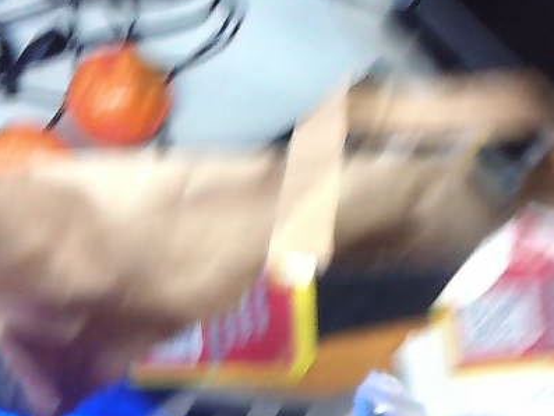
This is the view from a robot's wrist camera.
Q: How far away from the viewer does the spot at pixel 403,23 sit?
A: About 21.5 in.
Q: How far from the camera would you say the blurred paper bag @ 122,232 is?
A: About 9.3 in.
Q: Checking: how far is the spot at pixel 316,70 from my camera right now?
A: About 21.9 in.
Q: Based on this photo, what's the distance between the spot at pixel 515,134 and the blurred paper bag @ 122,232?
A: About 6.3 in.
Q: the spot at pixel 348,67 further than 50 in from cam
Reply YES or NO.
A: NO.
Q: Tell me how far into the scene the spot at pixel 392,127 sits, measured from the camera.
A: About 10.3 in.
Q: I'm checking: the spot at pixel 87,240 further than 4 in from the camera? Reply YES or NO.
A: YES.
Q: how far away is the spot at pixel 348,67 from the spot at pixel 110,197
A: About 14.6 in.
